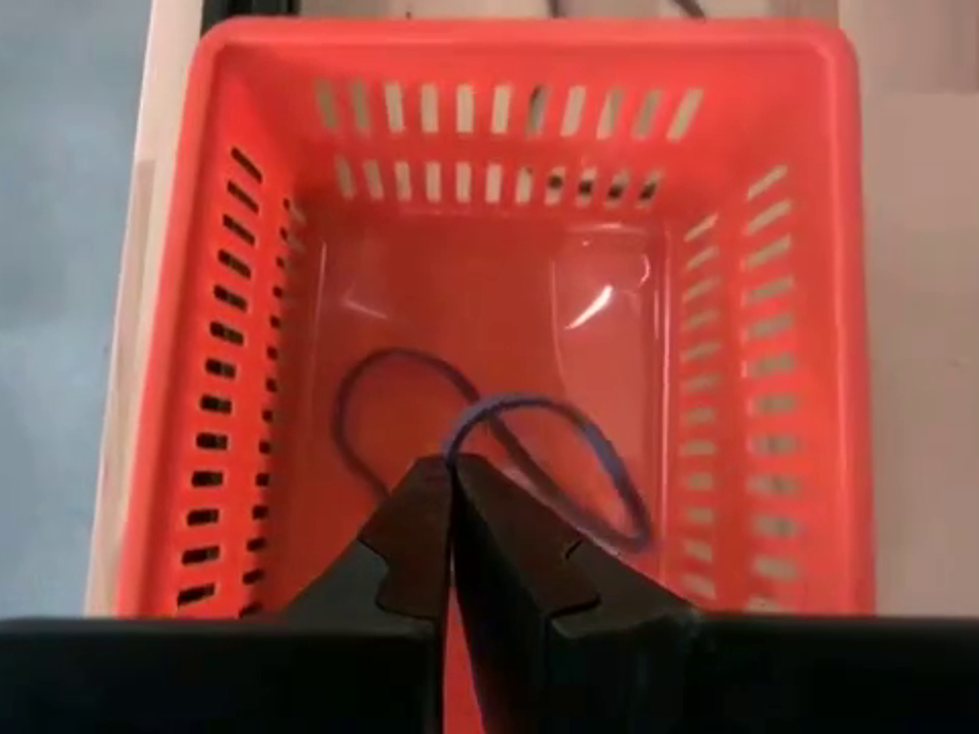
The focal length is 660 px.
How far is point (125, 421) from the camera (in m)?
0.168
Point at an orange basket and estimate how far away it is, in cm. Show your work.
Pixel: (798, 306)
Edges: (154, 318), (863, 314)
Apparent size = sqrt((863 - 154)^2 + (318 - 314)^2) = 709 px
Actual size ≈ 11.3 cm
Distance from the camera = focal length * actual size / apparent size = 660 * 11.3 / 709 = 10.5 cm
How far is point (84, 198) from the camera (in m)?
1.138
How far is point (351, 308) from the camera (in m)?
0.161
